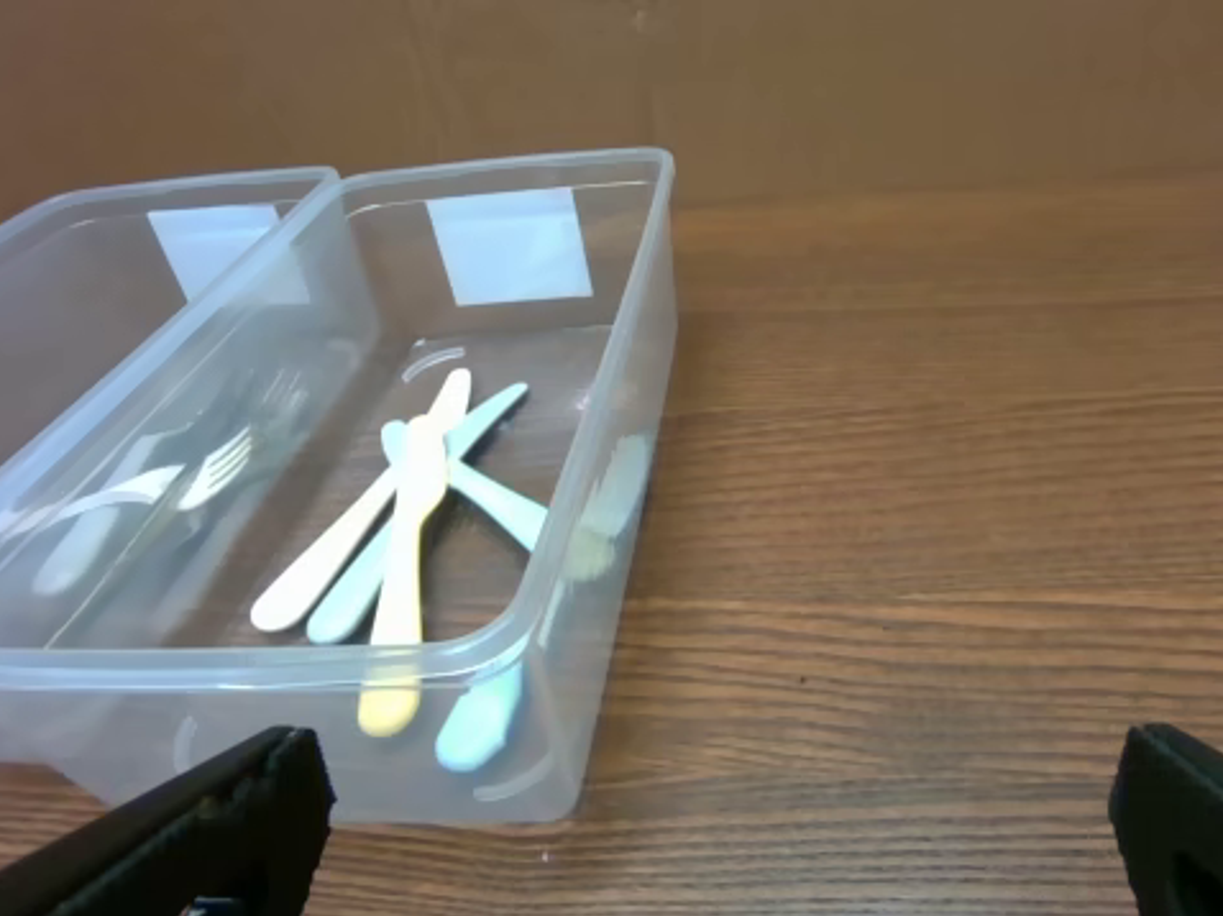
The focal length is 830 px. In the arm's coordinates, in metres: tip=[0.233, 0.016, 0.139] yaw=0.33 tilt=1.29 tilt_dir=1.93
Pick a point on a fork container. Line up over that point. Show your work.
Fork container: at (3, 551)
Going straight down, the gripper lands: below the picture
Gap right in the picture ≈ -0.213 m
Gap up in the picture ≈ 0.112 m
Picture right, in the arm's axes = (cos(yaw), sin(yaw)) = (cos(0.33), sin(0.33)) = (0.946, 0.324)
Picture up, in the arm's axes = (-sin(yaw), cos(yaw)) = (-0.324, 0.946)
Move = gap right × picture right + gap up × picture up = -0.213 × (0.946, 0.324) + 0.112 × (-0.324, 0.946) = (-0.238, 0.037) m
Target = tip + move = (0.233, 0.016) + (-0.238, 0.037) = (-0.005, 0.053) m
Length of the move = √((-0.238)² + 0.037²) = 0.241 m
Lined up before the move (within 0.02 m)? 0.241 ≥ 0.02, so no
